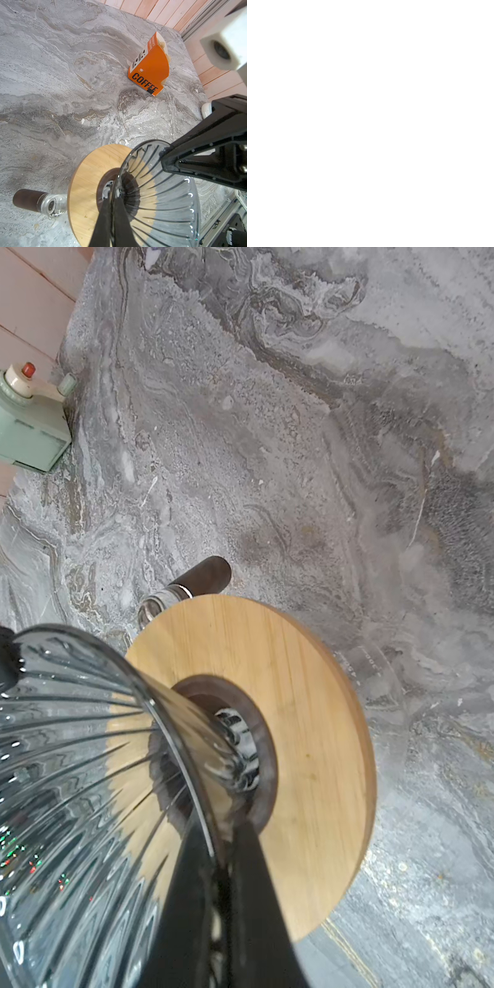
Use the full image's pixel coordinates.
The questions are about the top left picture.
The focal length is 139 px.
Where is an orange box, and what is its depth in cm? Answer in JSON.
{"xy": [150, 66], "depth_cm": 37.1}
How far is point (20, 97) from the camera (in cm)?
26.1
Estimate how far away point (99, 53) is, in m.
0.391
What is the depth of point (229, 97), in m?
0.155
